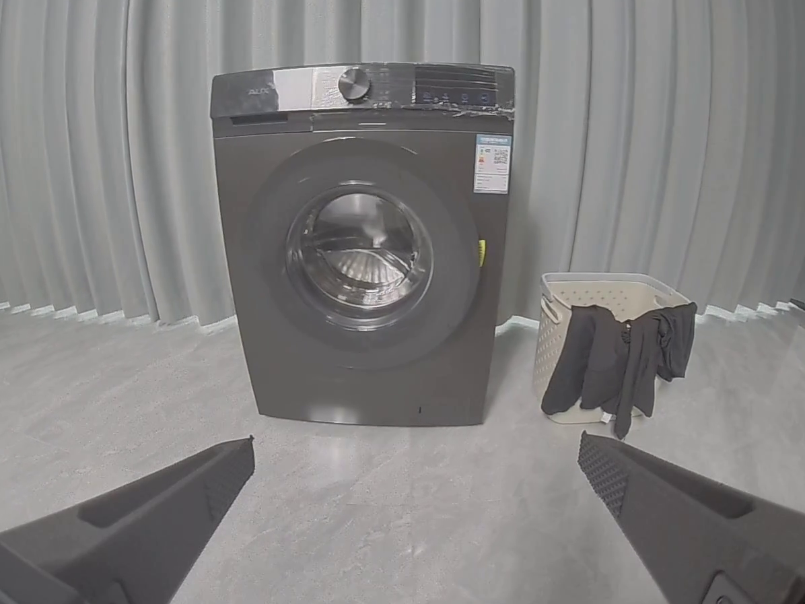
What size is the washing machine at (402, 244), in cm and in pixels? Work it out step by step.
Real size ~ 57.9 cm
Edge pixels: (224, 242), (503, 246)
Apparent size = sqrt((503 - 224)**2 + (246 - 242)**2) = 279 px
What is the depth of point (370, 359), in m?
0.758
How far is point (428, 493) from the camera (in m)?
0.669
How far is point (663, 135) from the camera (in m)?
1.092
